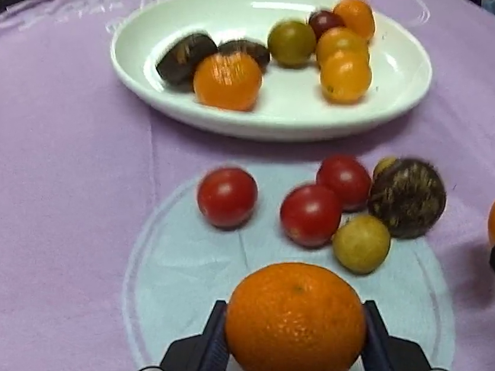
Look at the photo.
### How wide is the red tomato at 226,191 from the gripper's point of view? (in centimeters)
Just about 2.9 centimeters.

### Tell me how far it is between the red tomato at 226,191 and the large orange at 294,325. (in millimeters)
They're about 93 millimeters apart.

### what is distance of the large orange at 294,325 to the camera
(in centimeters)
About 9.4 centimeters.

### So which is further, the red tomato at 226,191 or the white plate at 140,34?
That would be the white plate.

